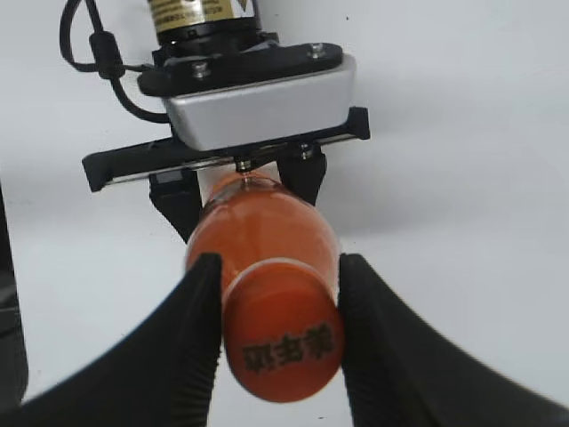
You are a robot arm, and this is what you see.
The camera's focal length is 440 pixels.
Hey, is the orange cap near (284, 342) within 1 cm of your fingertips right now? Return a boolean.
False
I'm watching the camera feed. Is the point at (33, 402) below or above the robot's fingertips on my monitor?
Below
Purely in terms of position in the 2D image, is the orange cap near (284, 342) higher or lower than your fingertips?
Lower
